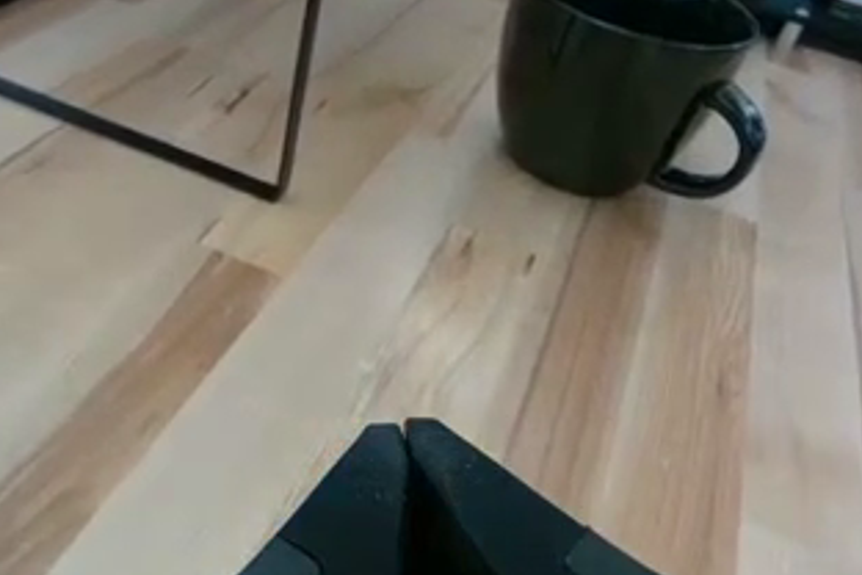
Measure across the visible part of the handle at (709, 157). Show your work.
Real size ≈ 5.1 cm
Edges: (691, 195), (743, 91)
Size in the image = √((743 − 691)² + (195 − 91)²) = 116 px
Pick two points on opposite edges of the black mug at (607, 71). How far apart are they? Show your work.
Real size ≈ 9.9 cm
Edges: (501, 71), (733, 71)
Size in the image = 733 − 501 = 232 px
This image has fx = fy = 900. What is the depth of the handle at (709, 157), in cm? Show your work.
Depth = focal length × real size / size in the image = 900 × 5.1 / 116 = 39.6 cm
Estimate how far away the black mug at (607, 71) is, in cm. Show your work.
Depth = focal length × real size / size in the image = 900 × 9.9 / 232 = 38.4 cm
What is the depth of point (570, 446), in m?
0.303
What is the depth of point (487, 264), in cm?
37.5
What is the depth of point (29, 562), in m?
0.235
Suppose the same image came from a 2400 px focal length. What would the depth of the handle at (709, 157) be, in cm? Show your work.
Depth = focal length × real size / size in the image = 2400 × 5.1 / 116 = 105.5 cm
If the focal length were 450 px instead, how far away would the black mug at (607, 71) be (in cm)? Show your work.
Depth = focal length × real size / size in the image = 450 × 9.9 / 232 = 19.2 cm
